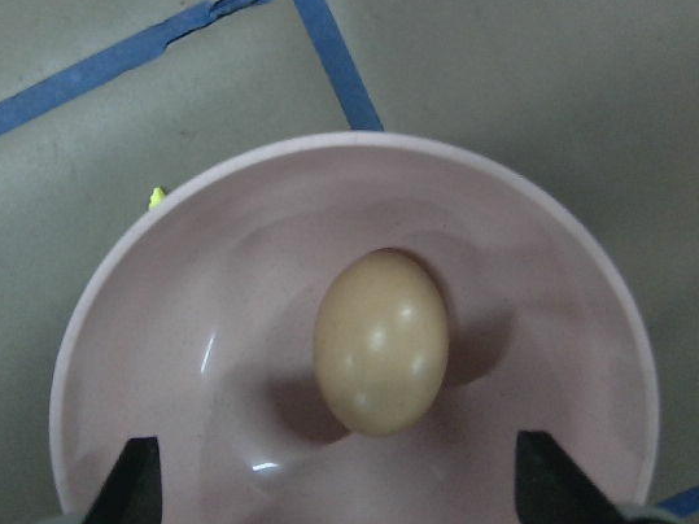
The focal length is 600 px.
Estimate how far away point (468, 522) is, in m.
0.19
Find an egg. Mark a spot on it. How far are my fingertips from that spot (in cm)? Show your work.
Where the fingertips would meet: at (333, 452), depth ≈ 16.0 cm
Egg: at (381, 341), depth ≈ 17.4 cm
Ahead = object depth - fingertip depth = 17.4 - 16.0 = 1.4 cm
Right of the fingertips ≈ 1.5 cm
Down from the fingertips ≈ -2.7 cm
Straight-line distance = √(ahead² + right² + down²) = √(1.4² + 1.5² + (-2.7)²) = 3.4 cm
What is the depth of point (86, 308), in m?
0.15
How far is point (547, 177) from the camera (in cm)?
20.1
